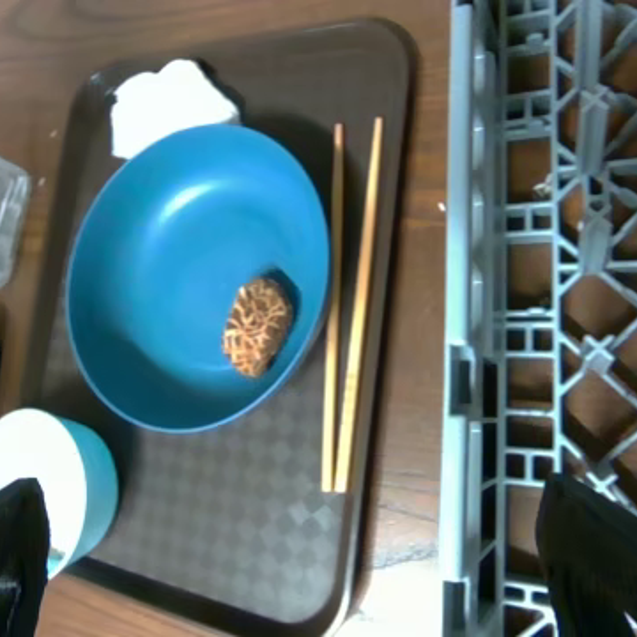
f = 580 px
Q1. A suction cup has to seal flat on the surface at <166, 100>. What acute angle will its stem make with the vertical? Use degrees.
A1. 6

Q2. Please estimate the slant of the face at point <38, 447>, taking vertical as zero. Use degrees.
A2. 50

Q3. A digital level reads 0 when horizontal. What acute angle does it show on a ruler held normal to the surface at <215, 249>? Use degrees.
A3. 87

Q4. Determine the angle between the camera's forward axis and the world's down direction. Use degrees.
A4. 25

